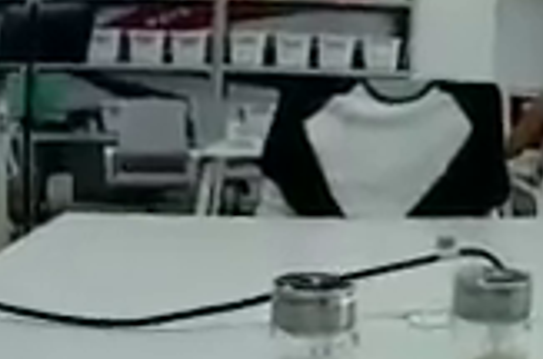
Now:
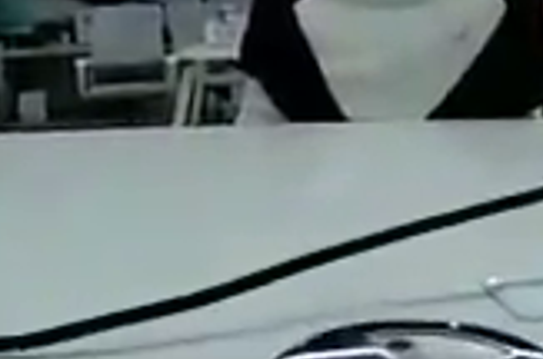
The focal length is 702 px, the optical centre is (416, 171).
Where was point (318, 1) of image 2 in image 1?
[324, 120]
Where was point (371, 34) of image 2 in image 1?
[365, 148]
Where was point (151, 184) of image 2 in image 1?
[200, 252]
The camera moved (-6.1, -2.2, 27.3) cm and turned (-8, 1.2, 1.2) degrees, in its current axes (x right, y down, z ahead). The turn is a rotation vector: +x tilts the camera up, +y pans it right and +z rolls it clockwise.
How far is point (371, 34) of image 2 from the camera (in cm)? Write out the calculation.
Same point in image 1: (365, 148)
Lens distortion: small
With the camera's turn undone = (365, 148) rotated by (8, -1.2, -1.2) degrees = (348, 50)
Disparity in x = 348 - 371 = -23 px
Pixels from centre = 348 - 416 = -68 px
Depth = (focal length · move right - pixels from centre · move ahead) / disparity = (702 · (-6.1) - (-68) · 27.3) / (-23) = (-4282.2 - (-1856.4)) / (-23) = -2425.8 / (-23) = 105.5 cm
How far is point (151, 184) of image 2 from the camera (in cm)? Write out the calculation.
Same point in image 1: (200, 252)
Lens distortion: too large to triangulate
Depth ≈ 55.7 cm
